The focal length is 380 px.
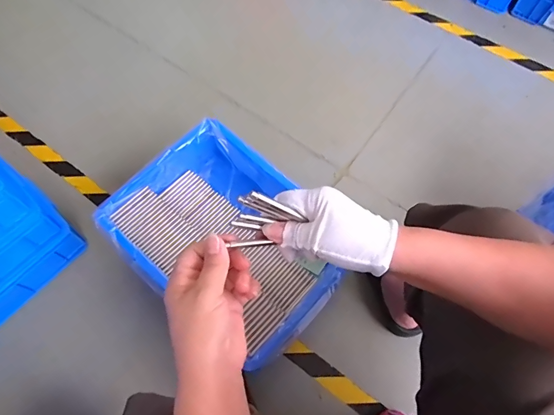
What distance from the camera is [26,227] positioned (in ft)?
2.360

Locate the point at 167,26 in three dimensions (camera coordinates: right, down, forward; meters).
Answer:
(-0.530, -0.876, 1.842)

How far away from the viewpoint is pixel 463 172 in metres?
1.417

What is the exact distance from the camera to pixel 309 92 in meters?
0.968

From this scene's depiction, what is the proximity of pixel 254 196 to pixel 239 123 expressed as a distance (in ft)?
2.545

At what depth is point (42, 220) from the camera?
0.733 m

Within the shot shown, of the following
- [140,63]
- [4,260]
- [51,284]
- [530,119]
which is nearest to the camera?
[4,260]

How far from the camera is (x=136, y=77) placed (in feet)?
3.444

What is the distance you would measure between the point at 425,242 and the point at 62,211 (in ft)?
2.916

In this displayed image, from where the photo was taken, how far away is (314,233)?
33.4cm

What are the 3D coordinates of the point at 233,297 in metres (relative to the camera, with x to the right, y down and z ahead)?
(-0.042, 0.087, 0.368)

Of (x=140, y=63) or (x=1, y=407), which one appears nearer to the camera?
(x=1, y=407)

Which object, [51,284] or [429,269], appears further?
[51,284]

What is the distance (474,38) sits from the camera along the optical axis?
3.701 ft

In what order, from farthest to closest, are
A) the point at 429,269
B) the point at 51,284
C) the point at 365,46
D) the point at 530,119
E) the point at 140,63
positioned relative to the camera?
the point at 365,46 → the point at 530,119 → the point at 140,63 → the point at 51,284 → the point at 429,269

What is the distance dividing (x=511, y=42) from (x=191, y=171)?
109.9 cm

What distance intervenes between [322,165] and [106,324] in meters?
0.661

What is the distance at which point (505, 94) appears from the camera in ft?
3.736

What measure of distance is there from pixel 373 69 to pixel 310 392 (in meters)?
1.113

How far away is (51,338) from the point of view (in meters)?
0.845

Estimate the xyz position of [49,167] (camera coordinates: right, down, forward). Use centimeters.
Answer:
(-58.4, -10.3, 97.9)

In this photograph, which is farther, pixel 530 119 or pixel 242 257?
pixel 530 119

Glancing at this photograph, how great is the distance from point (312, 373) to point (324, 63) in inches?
28.06
